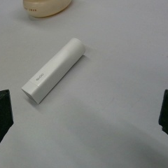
Would the short white stick-shaped case at 54,70 make it through a 1cm-wide passage?
Answer: nope
Camera distance of the short white stick-shaped case at 54,70?
Answer: 17.4cm
